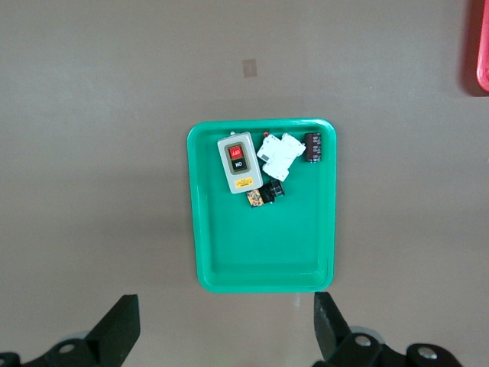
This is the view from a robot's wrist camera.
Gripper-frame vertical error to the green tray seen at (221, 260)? down 12.5 cm
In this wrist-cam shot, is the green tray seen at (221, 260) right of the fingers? no
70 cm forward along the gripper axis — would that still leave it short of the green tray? no
